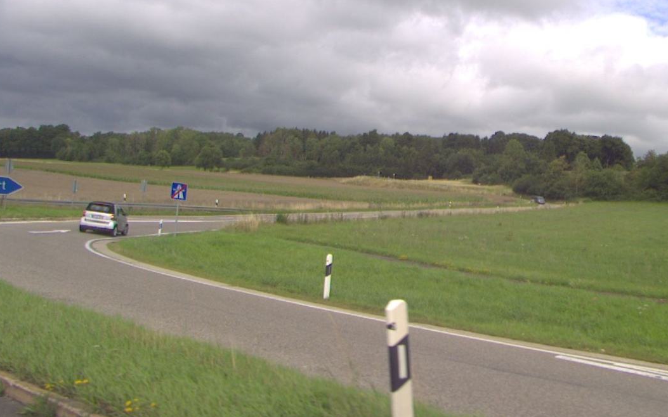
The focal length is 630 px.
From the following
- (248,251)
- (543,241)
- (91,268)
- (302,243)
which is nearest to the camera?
(91,268)

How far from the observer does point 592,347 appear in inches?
415

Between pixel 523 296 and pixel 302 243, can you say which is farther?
pixel 302 243

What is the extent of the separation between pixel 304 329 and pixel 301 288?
546 cm

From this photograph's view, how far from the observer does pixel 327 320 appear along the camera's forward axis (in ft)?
36.6

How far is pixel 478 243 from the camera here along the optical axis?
3547 cm

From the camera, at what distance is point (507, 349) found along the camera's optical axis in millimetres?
9653

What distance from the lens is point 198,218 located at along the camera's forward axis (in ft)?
165

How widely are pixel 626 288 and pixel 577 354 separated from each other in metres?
10.1

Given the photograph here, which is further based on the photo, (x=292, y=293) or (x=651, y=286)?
(x=651, y=286)

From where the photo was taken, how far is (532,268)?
2435cm

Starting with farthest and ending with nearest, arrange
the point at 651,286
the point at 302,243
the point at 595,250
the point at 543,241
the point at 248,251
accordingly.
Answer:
the point at 543,241 → the point at 595,250 → the point at 302,243 → the point at 248,251 → the point at 651,286

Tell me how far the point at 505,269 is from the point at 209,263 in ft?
36.3

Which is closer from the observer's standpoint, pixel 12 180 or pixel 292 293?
pixel 292 293

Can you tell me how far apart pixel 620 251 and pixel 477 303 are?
950 inches

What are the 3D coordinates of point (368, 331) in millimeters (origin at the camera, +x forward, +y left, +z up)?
(10045, -567, -1919)

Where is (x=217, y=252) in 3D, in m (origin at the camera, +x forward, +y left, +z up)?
(24.04, 4.15, -1.59)

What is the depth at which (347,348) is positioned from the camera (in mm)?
8386

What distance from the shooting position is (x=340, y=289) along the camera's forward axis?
15562 millimetres

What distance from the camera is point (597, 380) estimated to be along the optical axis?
7.72 metres

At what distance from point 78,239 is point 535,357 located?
2243 cm

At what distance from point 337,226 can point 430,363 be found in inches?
1442

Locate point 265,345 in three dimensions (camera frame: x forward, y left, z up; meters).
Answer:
(8.11, 0.85, -1.68)
